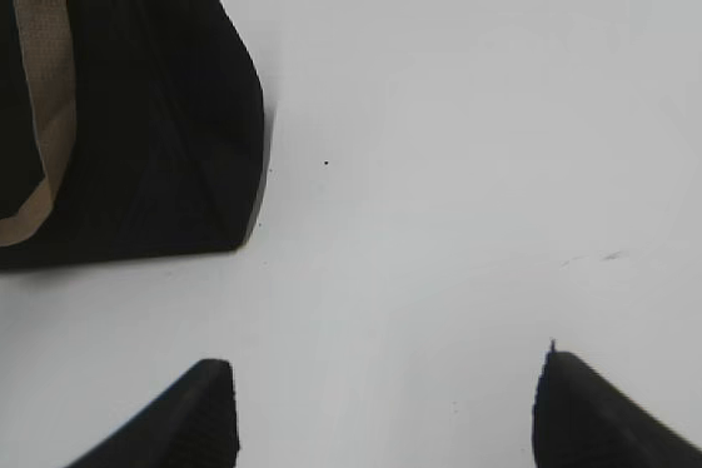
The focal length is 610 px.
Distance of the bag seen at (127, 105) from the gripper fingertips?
30.3 centimetres
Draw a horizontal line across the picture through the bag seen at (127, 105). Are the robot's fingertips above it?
no
